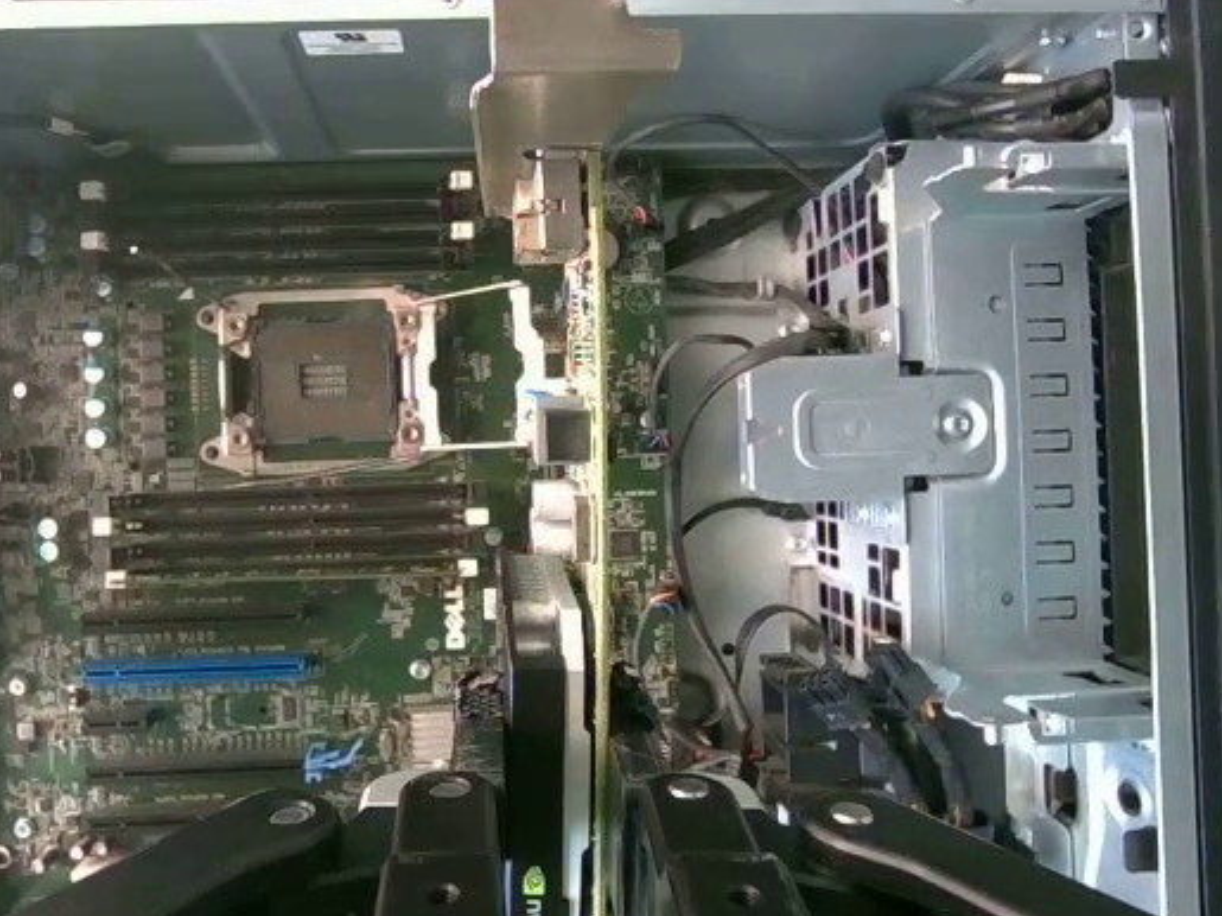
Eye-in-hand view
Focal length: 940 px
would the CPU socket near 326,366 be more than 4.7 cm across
Yes.
